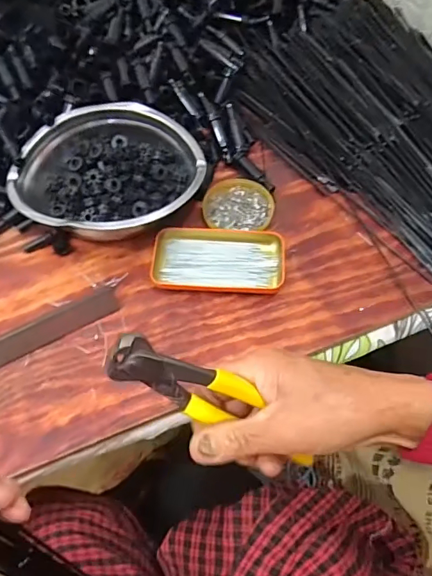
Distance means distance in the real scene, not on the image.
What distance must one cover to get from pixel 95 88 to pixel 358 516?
0.667m

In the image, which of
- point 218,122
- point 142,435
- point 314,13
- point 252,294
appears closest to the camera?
point 142,435

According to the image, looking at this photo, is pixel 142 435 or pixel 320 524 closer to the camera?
pixel 142 435

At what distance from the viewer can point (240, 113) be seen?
63.2 centimetres

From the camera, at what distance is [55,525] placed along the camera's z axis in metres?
0.612

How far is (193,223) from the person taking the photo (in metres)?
0.550

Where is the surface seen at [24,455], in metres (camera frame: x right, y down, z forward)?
(-0.180, 0.157, 0.426)

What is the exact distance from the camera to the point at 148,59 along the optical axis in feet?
2.040

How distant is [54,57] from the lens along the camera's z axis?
1.986 feet

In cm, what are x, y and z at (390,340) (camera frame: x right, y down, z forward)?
(19.4, 5.9, 50.4)

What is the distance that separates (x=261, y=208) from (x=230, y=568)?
42.3 centimetres

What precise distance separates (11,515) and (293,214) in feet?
1.385

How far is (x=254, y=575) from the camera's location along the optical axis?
49.2 cm

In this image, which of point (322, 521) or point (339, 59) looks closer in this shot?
point (322, 521)

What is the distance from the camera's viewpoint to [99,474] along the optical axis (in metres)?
1.070

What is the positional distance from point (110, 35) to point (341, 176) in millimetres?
367

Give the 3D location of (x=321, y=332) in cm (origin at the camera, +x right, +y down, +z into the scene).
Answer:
(11.1, 4.7, 47.9)

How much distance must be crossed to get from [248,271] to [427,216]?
0.228 meters

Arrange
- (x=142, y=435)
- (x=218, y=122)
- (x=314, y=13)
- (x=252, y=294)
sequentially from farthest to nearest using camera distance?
(x=314, y=13) → (x=218, y=122) → (x=252, y=294) → (x=142, y=435)

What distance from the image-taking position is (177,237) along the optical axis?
0.529 metres

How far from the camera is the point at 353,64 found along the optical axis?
0.635m

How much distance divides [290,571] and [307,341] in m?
0.249

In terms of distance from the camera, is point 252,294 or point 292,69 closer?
point 252,294
